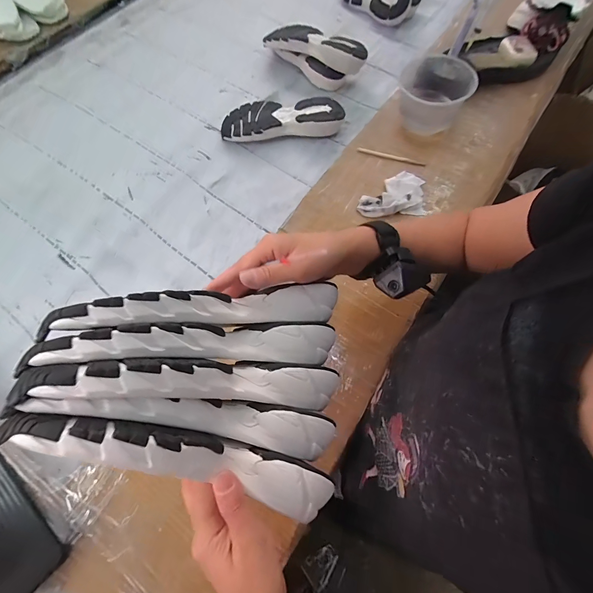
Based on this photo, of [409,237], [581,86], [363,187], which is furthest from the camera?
[581,86]

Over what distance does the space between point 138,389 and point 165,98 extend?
74.5 cm

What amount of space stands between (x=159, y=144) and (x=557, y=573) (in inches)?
31.02

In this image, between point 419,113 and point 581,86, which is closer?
point 419,113

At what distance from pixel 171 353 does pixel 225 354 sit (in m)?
0.046

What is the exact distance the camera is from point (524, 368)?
0.186 m

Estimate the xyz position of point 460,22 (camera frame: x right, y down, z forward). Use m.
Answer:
(0.380, -0.635, 0.710)

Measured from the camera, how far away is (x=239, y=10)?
2.524 feet

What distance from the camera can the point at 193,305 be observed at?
0.232 metres

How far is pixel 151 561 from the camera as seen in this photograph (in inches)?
13.86

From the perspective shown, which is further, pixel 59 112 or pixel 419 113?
pixel 59 112

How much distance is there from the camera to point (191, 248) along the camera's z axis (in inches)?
21.59

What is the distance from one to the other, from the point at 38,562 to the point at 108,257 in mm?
423

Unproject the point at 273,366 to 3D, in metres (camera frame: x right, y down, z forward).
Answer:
(-0.020, 0.062, 0.272)

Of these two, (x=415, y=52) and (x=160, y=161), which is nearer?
(x=160, y=161)

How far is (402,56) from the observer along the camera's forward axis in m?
0.805

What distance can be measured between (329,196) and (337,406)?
0.346 m

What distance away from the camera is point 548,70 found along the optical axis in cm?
65.6

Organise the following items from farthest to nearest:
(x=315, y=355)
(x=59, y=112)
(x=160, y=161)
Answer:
(x=59, y=112) → (x=160, y=161) → (x=315, y=355)

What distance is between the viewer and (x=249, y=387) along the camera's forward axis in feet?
0.842

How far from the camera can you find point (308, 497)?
0.838 ft

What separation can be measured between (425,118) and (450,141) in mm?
64

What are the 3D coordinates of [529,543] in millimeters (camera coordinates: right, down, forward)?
(117, 124, 154)
